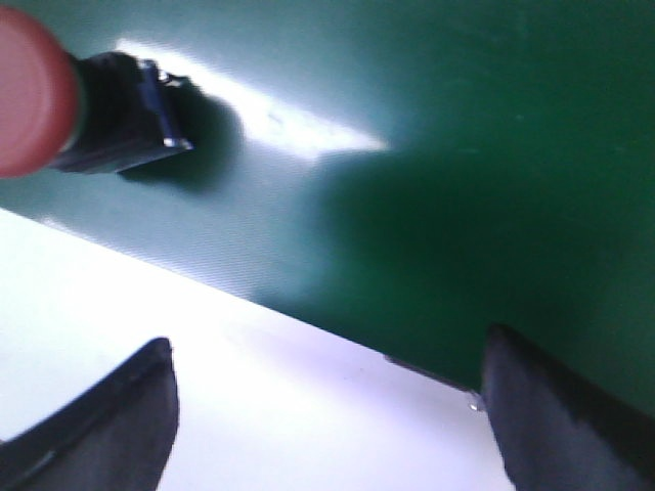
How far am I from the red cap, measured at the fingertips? Estimated at 3.7 in.
